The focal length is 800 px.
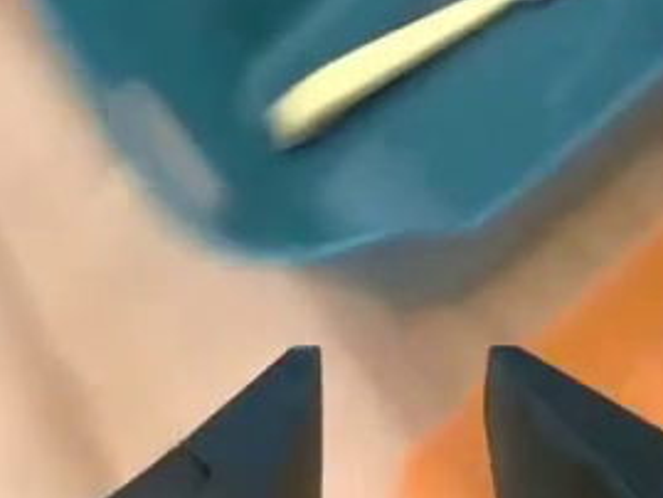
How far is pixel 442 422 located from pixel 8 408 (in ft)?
0.667

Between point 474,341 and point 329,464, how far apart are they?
0.234 feet

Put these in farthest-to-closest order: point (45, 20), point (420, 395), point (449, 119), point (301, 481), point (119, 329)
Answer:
point (119, 329)
point (449, 119)
point (420, 395)
point (45, 20)
point (301, 481)

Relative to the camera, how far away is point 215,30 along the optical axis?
339 millimetres

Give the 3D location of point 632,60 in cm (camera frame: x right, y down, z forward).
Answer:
(11.4, -7.2, 30.2)

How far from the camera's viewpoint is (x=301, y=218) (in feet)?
1.063

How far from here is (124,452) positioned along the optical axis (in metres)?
0.336

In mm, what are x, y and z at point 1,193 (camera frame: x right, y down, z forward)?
(-170, -28, 412)

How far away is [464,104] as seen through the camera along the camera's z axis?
1.062 feet

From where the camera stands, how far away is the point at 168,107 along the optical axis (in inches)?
11.17

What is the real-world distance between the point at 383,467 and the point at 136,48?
0.176 meters

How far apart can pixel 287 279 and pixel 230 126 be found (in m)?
0.069

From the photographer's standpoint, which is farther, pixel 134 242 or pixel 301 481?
pixel 134 242

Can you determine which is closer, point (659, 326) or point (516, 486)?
point (516, 486)

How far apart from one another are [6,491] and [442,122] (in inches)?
9.74

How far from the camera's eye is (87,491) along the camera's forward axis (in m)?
0.336

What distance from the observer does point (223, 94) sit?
34.6 cm

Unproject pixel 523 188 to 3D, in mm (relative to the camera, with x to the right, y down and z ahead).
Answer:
(53, -17, 221)

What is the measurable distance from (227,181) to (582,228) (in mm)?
129

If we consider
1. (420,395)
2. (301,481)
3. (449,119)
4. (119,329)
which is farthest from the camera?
(119,329)

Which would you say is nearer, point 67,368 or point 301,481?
point 301,481

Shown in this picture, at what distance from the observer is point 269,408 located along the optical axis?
84 millimetres

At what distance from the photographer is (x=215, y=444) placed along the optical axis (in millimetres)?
75
